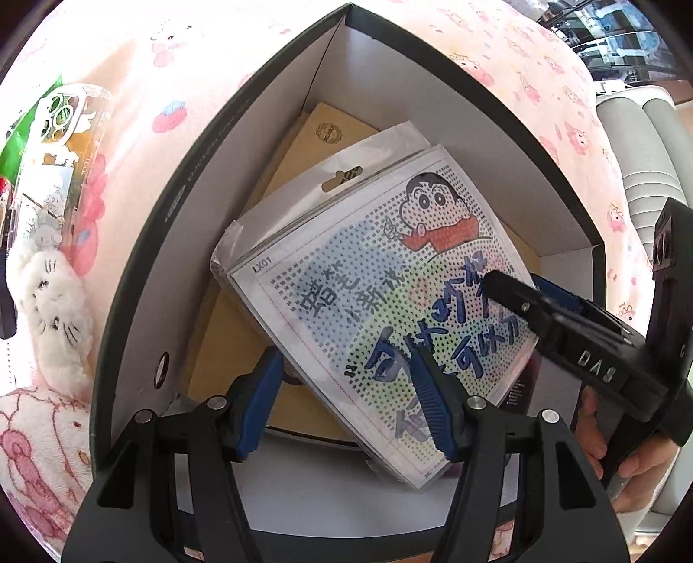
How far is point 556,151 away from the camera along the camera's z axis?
0.414m

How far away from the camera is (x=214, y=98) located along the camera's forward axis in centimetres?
19.8

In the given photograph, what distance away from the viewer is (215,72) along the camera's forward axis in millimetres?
196

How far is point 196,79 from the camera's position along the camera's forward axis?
0.620ft

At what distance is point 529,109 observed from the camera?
41.5 cm
